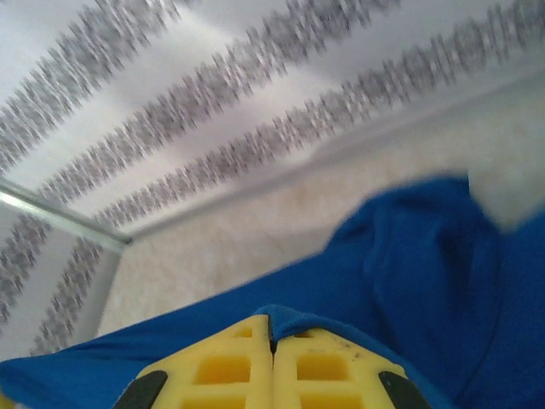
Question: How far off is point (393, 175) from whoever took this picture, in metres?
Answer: 0.466 metres

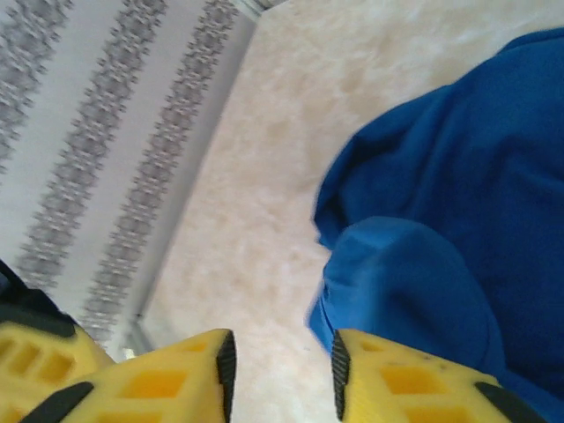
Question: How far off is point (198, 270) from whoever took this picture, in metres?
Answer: 0.603 metres

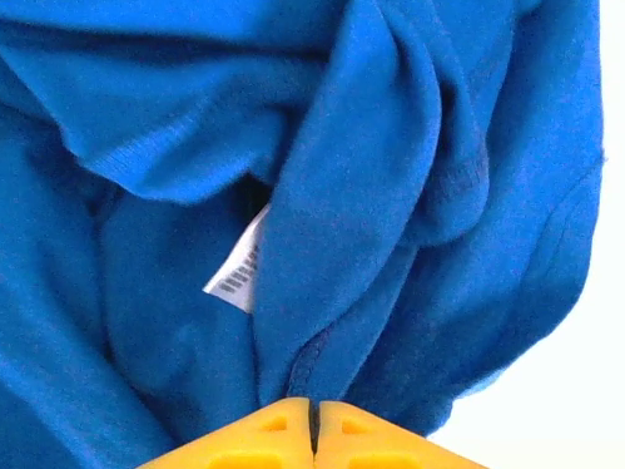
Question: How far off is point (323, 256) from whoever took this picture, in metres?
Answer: 0.129 metres

